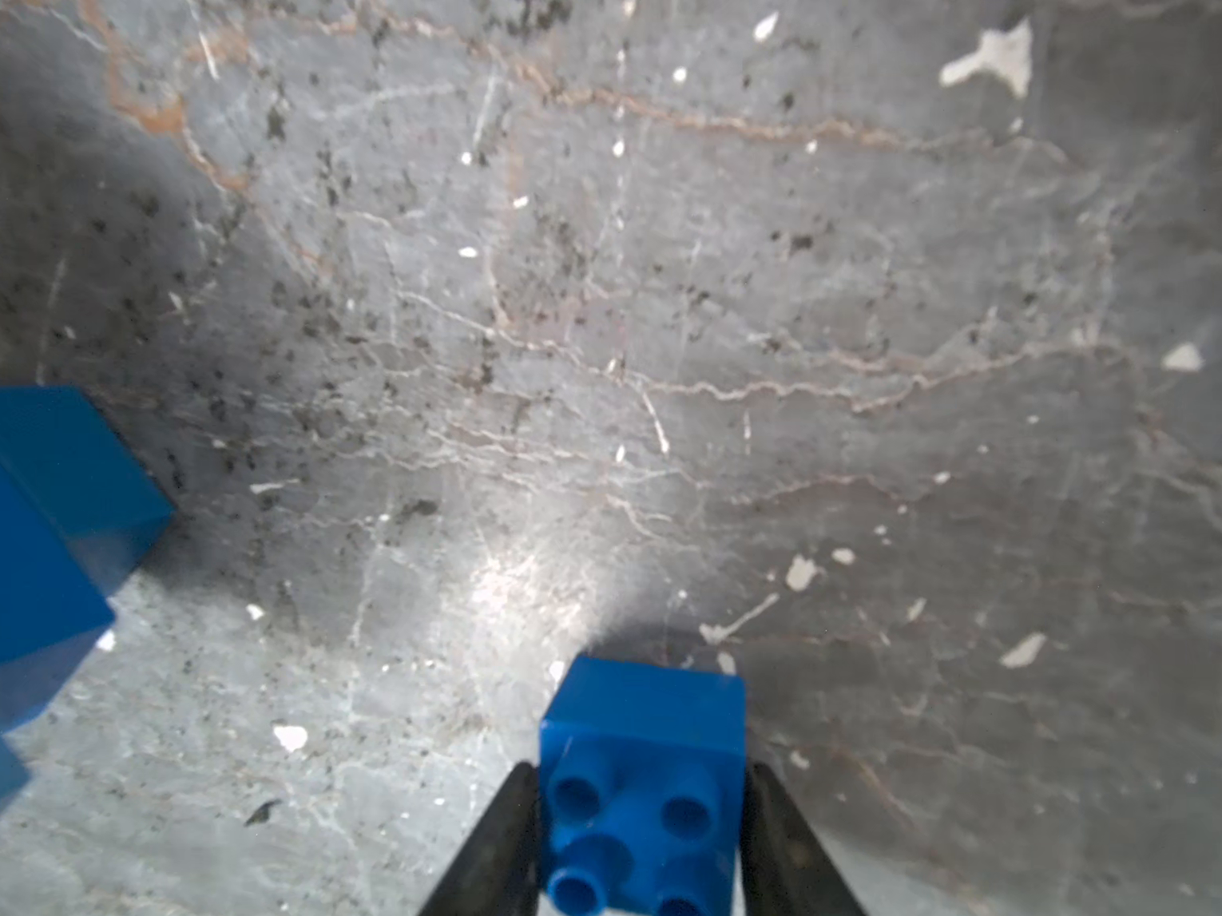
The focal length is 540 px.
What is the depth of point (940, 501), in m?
0.084
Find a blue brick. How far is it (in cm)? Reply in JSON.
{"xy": [640, 760], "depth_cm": 8.1}
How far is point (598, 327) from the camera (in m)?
0.088
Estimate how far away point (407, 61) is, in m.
0.085
